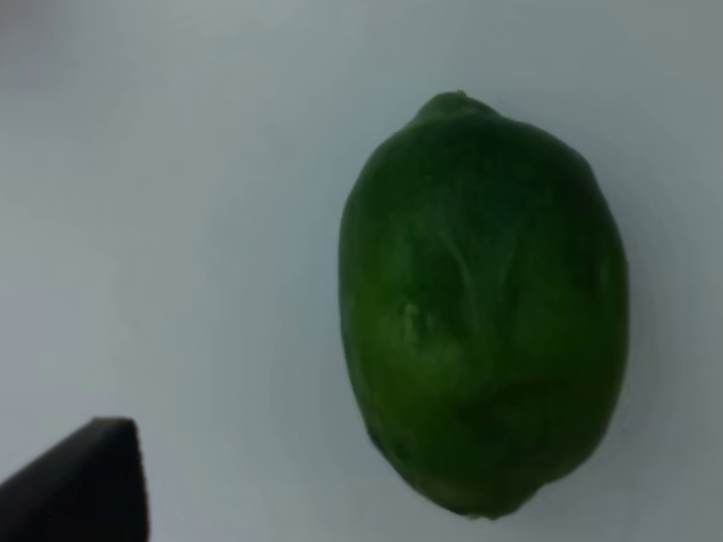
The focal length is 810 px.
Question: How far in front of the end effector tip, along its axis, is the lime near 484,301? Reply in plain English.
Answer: Close to 3.2 centimeters.

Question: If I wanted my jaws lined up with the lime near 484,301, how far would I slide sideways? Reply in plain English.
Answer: Approximately 0.6 centimeters right.

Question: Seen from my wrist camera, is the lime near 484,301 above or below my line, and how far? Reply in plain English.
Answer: 0.9 centimeters up in the tool frame.

